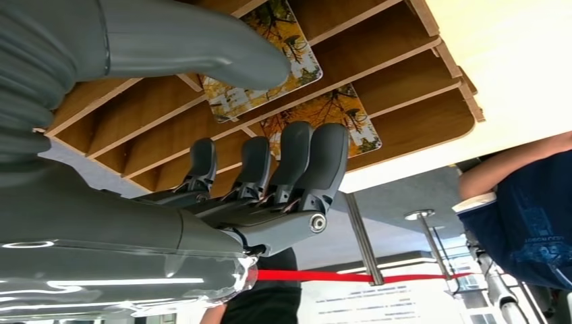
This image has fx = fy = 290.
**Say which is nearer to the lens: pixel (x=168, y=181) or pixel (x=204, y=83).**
pixel (x=204, y=83)

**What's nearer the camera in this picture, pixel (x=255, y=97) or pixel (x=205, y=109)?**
pixel (x=255, y=97)

